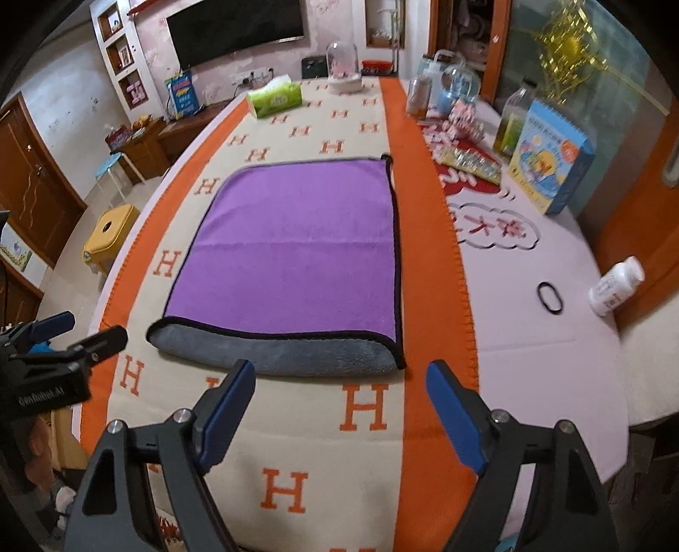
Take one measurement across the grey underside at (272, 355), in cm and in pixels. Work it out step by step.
Physical size ≈ 3.6 cm
Opposite edges: (271, 375), (274, 339)
Size in pixels = √((274 − 271)² + (375 − 339)²) = 36 px
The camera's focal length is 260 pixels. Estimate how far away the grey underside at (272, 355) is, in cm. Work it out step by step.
Depth = focal length × physical size ÷ size in pixels = 260 × 3.6 ÷ 36 = 26.0 cm
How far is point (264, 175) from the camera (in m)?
0.40
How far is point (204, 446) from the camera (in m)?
0.06
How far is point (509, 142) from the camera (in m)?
0.37
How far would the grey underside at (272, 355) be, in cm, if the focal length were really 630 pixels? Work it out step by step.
Depth = focal length × physical size ÷ size in pixels = 630 × 3.6 ÷ 36 = 63.0 cm
